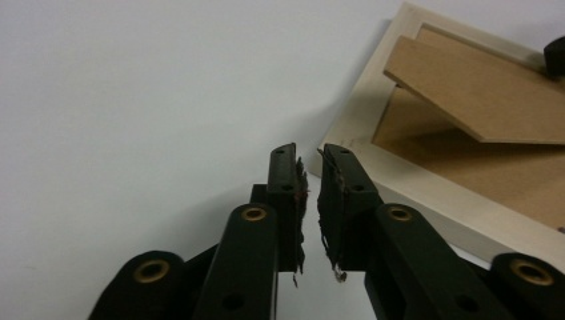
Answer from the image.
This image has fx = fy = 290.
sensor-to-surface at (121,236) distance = 12.9 cm.
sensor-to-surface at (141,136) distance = 16.1 cm.
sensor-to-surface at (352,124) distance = 16.8 cm.
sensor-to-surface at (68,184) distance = 13.9 cm.
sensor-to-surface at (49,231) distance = 12.5 cm.
